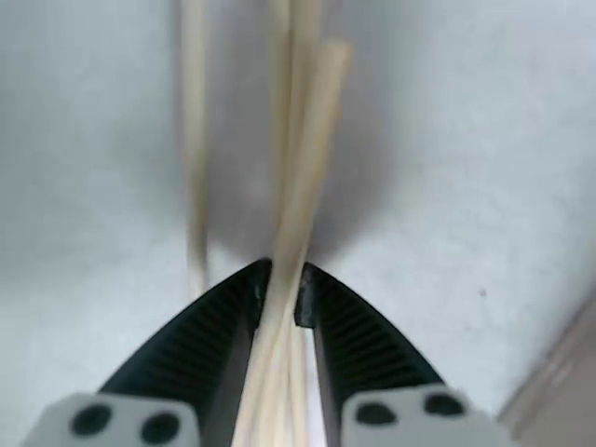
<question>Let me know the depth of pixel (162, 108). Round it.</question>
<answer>0.12 meters.</answer>
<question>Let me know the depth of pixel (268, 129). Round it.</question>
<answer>0.13 meters.</answer>
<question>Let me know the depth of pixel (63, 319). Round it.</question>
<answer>0.14 meters.</answer>
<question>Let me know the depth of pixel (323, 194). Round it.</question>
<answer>0.13 meters.</answer>
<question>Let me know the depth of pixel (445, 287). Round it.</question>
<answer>0.15 meters.</answer>
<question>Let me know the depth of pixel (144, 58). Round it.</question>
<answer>0.12 meters.</answer>
